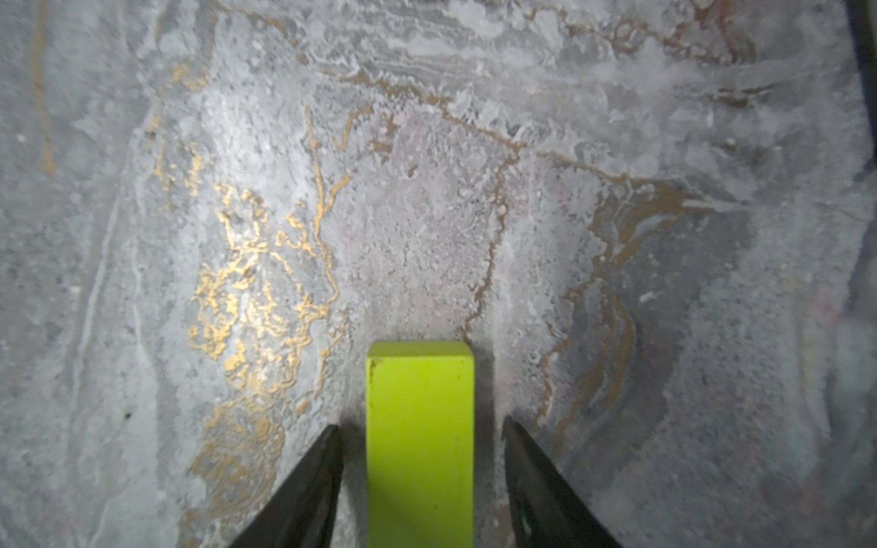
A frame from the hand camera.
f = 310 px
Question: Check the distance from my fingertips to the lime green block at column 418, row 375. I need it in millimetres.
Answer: About 28 millimetres.

